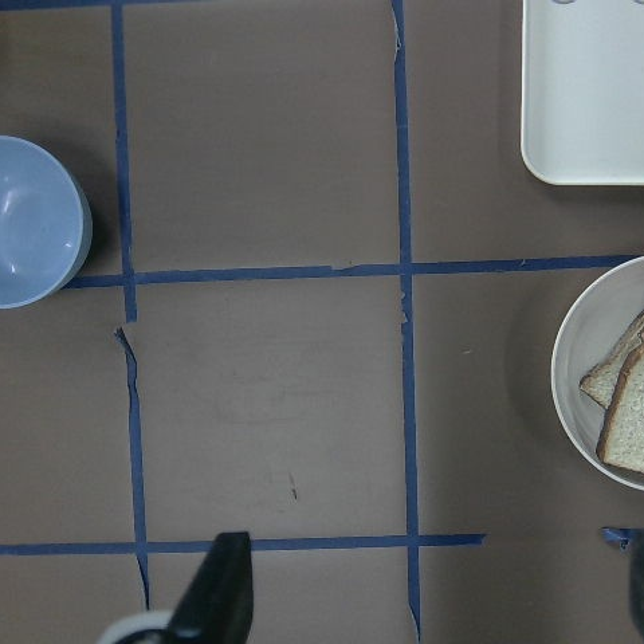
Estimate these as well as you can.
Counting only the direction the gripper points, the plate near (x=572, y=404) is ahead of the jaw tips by 36.4 cm.
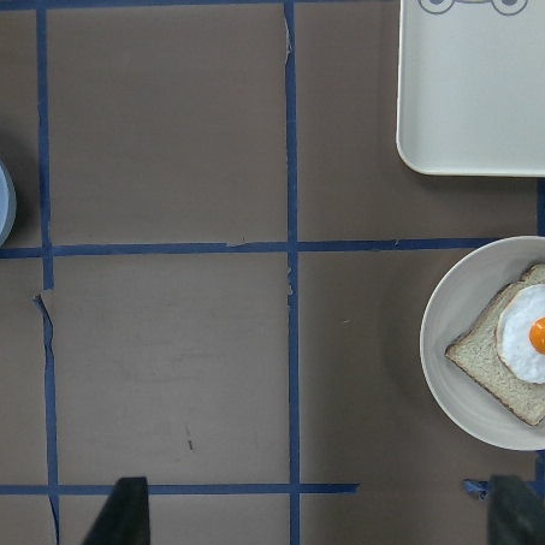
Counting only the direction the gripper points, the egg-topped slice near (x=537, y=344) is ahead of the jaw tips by 34.8 cm.
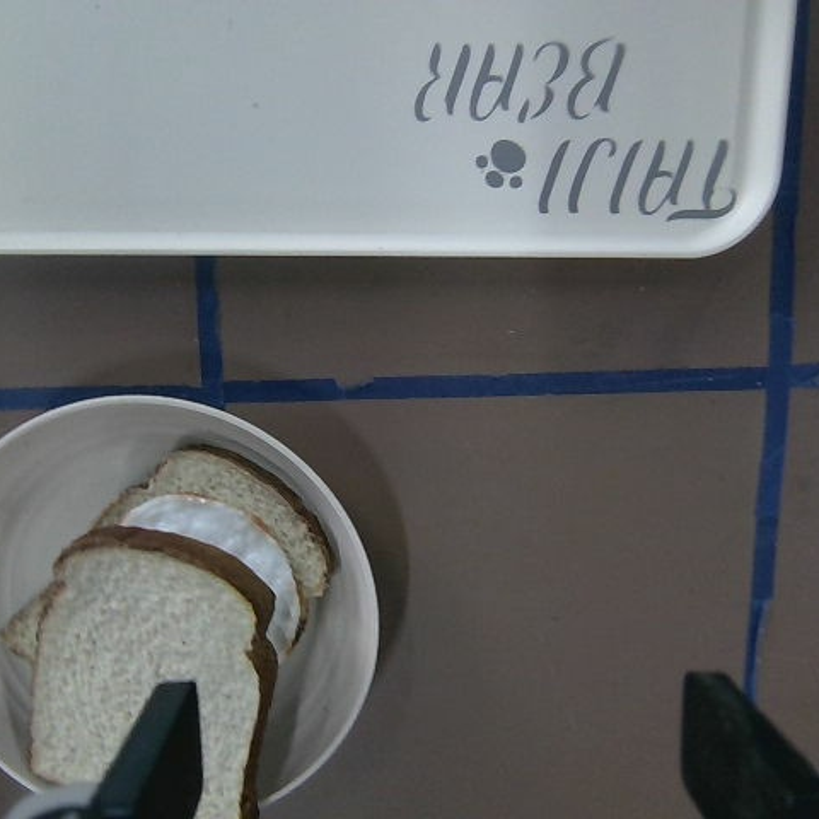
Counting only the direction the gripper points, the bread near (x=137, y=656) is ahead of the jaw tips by 15.8 cm.
